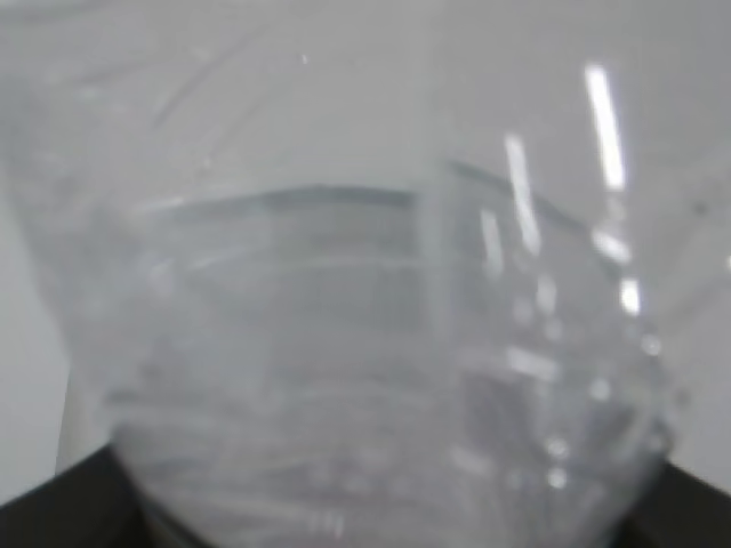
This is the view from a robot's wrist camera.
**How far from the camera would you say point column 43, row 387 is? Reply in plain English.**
The z-distance from the camera to point column 43, row 387 is 416 millimetres.

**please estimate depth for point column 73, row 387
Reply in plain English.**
The photo places point column 73, row 387 at a depth of 444 millimetres.

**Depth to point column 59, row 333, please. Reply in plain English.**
The camera sees point column 59, row 333 at a depth of 434 millimetres.

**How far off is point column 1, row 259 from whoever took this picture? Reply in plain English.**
Point column 1, row 259 appears at a camera distance of 380 millimetres.

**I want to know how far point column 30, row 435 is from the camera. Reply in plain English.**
Point column 30, row 435 lies at roughly 398 millimetres from the camera.

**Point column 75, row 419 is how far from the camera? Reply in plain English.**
The depth of point column 75, row 419 is 433 millimetres.

